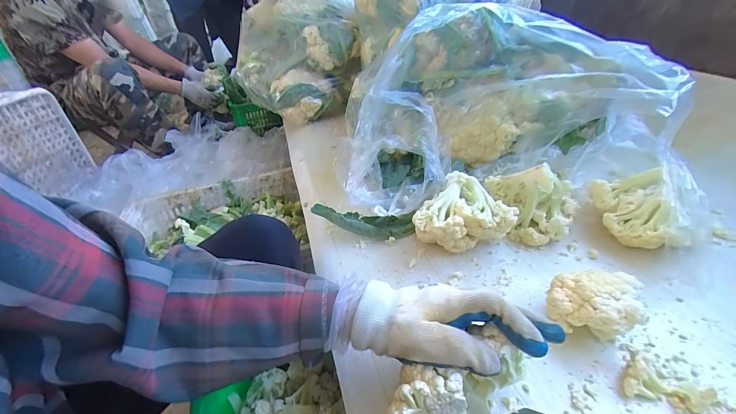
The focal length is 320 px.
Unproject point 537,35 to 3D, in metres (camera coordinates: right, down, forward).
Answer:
(0.266, -0.269, 0.502)

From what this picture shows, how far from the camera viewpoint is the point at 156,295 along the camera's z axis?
9.93 inches

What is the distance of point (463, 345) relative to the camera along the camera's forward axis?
0.257 meters

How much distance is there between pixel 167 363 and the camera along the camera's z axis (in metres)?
0.278

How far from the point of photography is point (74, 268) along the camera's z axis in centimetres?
21.9

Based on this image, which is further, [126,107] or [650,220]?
[126,107]

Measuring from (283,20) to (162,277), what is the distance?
2.792 ft

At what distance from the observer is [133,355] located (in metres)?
0.236

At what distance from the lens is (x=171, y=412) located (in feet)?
2.121

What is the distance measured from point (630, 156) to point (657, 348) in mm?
411

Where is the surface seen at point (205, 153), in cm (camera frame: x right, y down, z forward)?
(-58.8, -19.2, 115.8)

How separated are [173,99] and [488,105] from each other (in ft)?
7.173

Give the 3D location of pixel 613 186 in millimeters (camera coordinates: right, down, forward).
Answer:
(366, -30, 476)

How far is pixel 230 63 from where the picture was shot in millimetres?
1935

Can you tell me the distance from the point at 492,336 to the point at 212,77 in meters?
1.435

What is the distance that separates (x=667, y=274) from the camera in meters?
0.414

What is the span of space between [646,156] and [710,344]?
38.9 cm

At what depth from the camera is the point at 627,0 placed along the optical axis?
0.791 metres

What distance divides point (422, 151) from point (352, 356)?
11.82 inches

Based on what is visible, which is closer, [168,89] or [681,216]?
[681,216]

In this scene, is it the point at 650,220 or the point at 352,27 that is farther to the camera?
the point at 352,27

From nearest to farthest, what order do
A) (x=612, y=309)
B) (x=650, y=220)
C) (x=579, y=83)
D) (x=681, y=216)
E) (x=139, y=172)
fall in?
(x=612, y=309)
(x=681, y=216)
(x=650, y=220)
(x=579, y=83)
(x=139, y=172)

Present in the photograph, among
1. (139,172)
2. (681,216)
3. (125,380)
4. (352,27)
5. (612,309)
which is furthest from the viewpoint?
(139,172)
